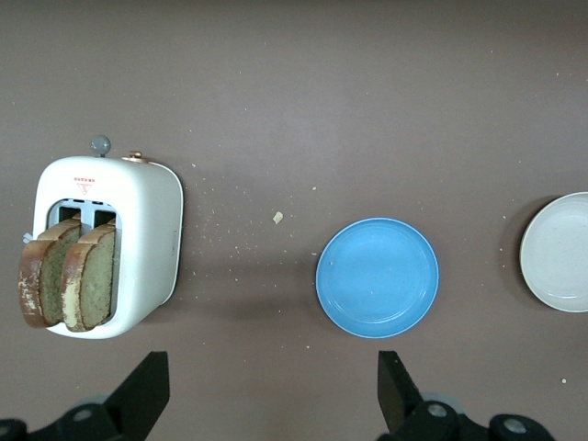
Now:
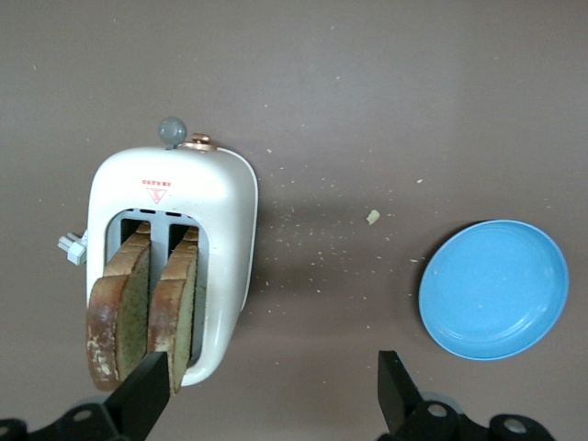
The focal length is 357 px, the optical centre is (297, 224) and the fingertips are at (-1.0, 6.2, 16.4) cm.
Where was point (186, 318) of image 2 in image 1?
[102, 278]
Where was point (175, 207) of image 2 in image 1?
[98, 197]
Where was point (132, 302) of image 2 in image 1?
[59, 262]
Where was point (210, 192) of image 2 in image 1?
[124, 187]
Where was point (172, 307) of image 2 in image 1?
[80, 259]
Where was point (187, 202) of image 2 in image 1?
[107, 194]
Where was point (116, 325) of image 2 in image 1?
[40, 272]
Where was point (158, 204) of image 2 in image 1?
[85, 195]
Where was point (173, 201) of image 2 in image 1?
[96, 193]
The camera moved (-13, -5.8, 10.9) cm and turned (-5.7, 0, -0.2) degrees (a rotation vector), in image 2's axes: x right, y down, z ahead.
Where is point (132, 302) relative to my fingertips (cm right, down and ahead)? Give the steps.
In image 1: (59, 262)
Lens distortion: small
Corrected for the turn = (59, 262) rotated by (5.7, 0, 0.2) degrees = (60, 226)
Parallax in y = 226 - 302 = -76 px
Pixels from centre = 226 - 224 = 2 px
Depth = (focal length · move down - pixels from centre · move ahead) / parallax = (357 · (-5.8) - 2 · 10.9) / (-76) = (-2070.6 - 21.8) / (-76) = -2092.4 / (-76) = 27.5 cm
Right of the camera = (x - centre x) · depth / focal length = (132 - 297) · 27.5 / 357 = -12.7 cm
Down from the camera = (y - centre y) · depth / focal length = (302 - 224) · 27.5 / 357 = 6.0 cm
Offset = (right, down, depth) - fingertips = (-12.7, 6.0, 27.5) - (-1.0, 6.2, 16.4) = (-11.7, -0.2, 11.1) cm
If I closed now, would that point be between the fingertips? no
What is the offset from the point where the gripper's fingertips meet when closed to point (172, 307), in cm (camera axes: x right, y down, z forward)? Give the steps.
In image 1: (80, 259)
Lens distortion: small
Corrected for the turn = (80, 259) rotated by (5.7, 0, 0.2) degrees = (81, 223)
Parallax in x = 81 - 172 = -91 px
Pixels from centre = 81 - 297 = -216 px
Depth = (focal length · move right - pixels from centre · move ahead) / parallax = (357 · (-13) - (-216) · 10.9) / (-91) = (-4641 - (-2354.4)) / (-91) = -2286.6 / (-91) = 25.1 cm
Right of the camera = (x - centre x) · depth / focal length = (172 - 297) · 25.1 / 357 = -8.8 cm
Down from the camera = (y - centre y) · depth / focal length = (307 - 224) · 25.1 / 357 = 5.8 cm
Offset = (right, down, depth) - fingertips = (-8.8, 5.8, 25.1) - (-1.0, 6.2, 16.4) = (-7.8, -0.4, 8.7) cm
If I closed now, would that point be between the fingertips? no
